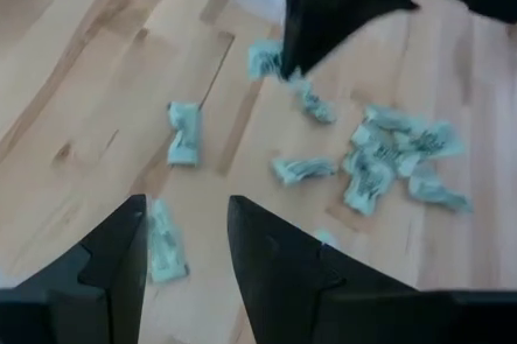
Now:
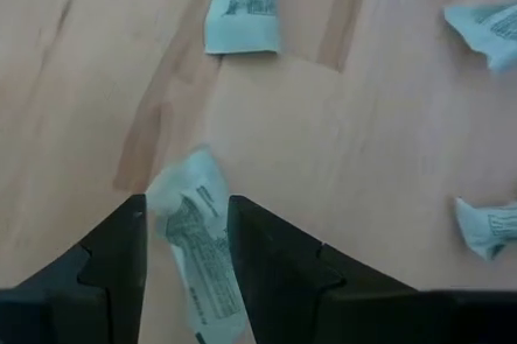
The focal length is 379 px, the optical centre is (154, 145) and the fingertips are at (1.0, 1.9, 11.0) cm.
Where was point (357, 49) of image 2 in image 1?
[233, 169]
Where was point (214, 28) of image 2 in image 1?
[171, 152]
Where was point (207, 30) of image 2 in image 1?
[169, 153]
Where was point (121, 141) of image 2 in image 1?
[126, 192]
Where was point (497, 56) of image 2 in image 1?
[287, 178]
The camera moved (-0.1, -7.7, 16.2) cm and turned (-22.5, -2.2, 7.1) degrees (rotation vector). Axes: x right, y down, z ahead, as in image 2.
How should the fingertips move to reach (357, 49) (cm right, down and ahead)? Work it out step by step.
Match in image 1: (233, 169)
Lens distortion: small
With the camera's turn undone = (233, 169) rotated by (22.5, 2.2, -7.1) degrees = (247, 3)
Parallax in x = 247 − 357 = -110 px
Pixels from centre = 247 − 154 = 93 px
Depth = (focal length × move right − pixels from centre × move ahead) / parallax = (379 × (-0.1) − 93 × 16.2) / (-110) = (-37.9 − 1506.6) / (-110) = -1544.5 / (-110) = 14.0 cm
Right of the camera = (x − centre x) × depth / focal length = (357 − 154) × 14.0 / 379 = 7.5 cm
Down from the camera = (y − centre y) × depth / focal length = (49 − 145) × 14.0 / 379 = -3.5 cm
From the fingertips = (right, down, depth) − fingertips = (7.5, -3.5, 14.0) − (1.0, 1.9, 11.0) = (6.5, -5.4, 3.0) cm
Between the fingers? no
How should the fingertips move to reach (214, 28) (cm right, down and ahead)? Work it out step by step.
Match in image 1: (171, 152)
Lens distortion: small
With the camera's turn undone = (171, 152) rotated by (22.5, 2.2, -7.1) degrees = (179, -7)
Parallax in x = 179 − 214 = -35 px
Pixels from centre = 179 − 154 = 25 px
Depth = (focal length × move right − pixels from centre × move ahead) / parallax = (379 × (-0.1) − 25 × 16.2) / (-35) = (-37.9 − 405) / (-35) = -442.9 / (-35) = 12.7 cm
Right of the camera = (x − centre x) × depth / focal length = (214 − 154) × 12.7 / 379 = 2.0 cm
Down from the camera = (y − centre y) × depth / focal length = (28 − 145) × 12.7 / 379 = -3.9 cm
From the fingertips = (right, down, depth) − fingertips = (2.0, -3.9, 12.7) − (1.0, 1.9, 11.0) = (1.0, -5.8, 1.7) cm
Between the fingers? no
